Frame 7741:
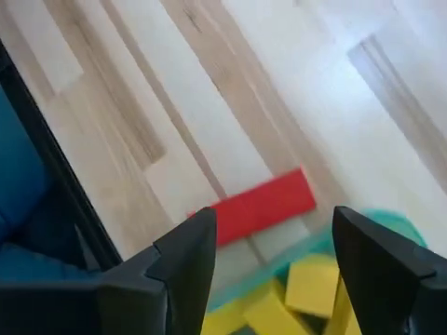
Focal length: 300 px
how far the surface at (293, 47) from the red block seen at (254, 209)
0.121 m
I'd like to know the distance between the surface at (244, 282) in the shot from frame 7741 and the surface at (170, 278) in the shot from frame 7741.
0.167 m
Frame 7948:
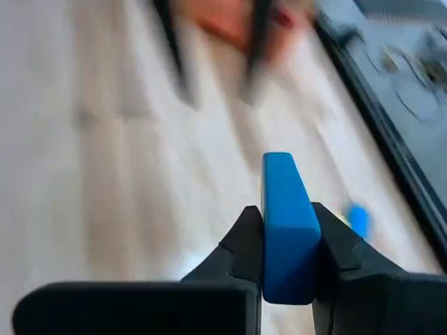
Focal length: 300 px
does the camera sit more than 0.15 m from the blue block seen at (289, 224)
No
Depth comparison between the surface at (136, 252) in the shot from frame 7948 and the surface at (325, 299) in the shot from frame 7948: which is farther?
The surface at (136, 252) in the shot from frame 7948
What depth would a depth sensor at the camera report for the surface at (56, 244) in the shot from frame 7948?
0.266 m
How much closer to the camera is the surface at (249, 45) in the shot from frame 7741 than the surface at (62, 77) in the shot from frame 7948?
0.128 m
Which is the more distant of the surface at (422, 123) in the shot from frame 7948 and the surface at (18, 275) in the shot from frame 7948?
The surface at (422, 123) in the shot from frame 7948
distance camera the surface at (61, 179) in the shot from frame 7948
0.295 m
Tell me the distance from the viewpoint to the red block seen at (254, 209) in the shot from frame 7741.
0.210 m
